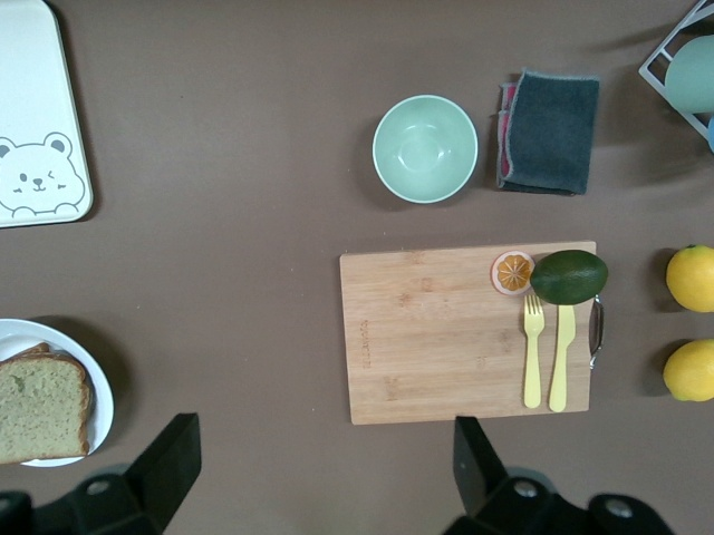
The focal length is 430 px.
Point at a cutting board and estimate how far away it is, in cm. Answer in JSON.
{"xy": [435, 340], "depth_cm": 57.4}
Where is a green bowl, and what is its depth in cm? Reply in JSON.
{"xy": [425, 147], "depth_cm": 52.8}
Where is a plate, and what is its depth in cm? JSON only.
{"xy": [20, 334], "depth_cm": 57.8}
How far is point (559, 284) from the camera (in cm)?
50.3
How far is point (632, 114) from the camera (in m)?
0.53
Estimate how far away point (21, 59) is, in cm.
52.4
